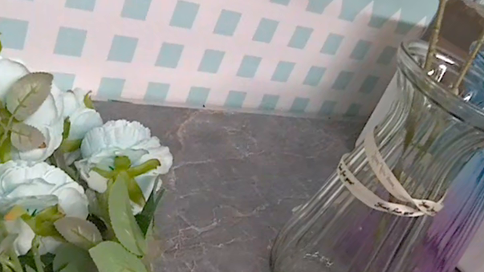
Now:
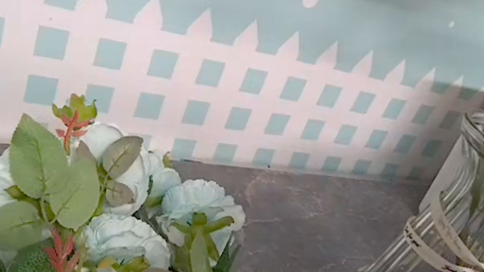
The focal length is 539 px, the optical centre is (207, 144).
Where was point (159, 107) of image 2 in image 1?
[81, 42]
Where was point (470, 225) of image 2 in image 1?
[404, 161]
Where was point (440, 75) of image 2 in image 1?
[378, 8]
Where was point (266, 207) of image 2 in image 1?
[198, 148]
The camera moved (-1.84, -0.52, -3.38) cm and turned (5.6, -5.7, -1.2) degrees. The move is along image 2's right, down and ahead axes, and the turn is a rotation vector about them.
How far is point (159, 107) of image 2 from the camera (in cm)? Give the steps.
Same point in image 1: (81, 42)
Lens distortion: small, but non-square pixels can throw off triangulation
Depth: about 61.6 cm
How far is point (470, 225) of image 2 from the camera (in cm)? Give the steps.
Same point in image 1: (404, 161)
Lens distortion: small
Corrected for the turn = (404, 161) rotated by (-5.6, 5.7, 1.2) degrees = (468, 221)
Disparity in y = 221 - 225 = -4 px, too small to triangulate
Depth: about 39.3 cm
